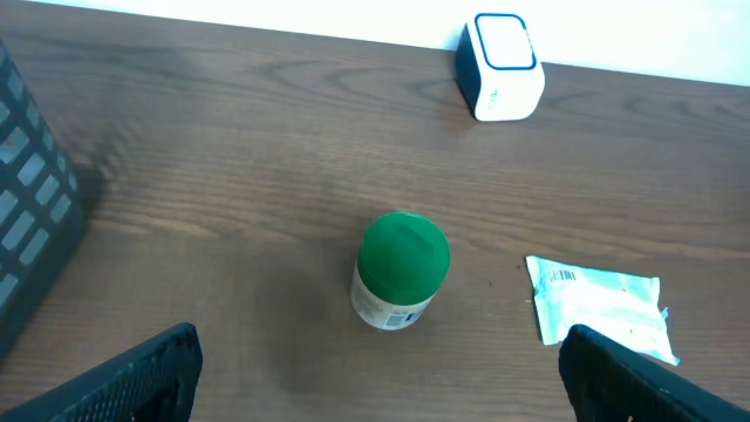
the round green lid, width
No need to be exact.
Answer: 62 millimeters
Camera-to-round green lid range? No need to be exact.
Answer: 270 millimeters
